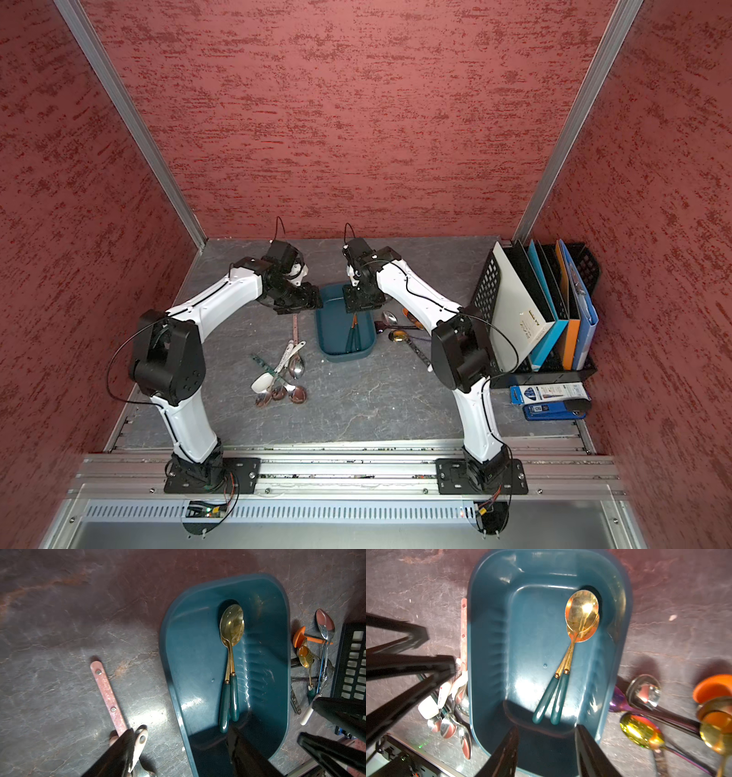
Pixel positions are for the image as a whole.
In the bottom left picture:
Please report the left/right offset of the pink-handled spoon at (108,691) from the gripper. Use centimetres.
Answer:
left: 8.6 centimeters
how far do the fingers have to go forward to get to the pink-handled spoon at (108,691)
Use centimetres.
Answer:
5.8 centimeters
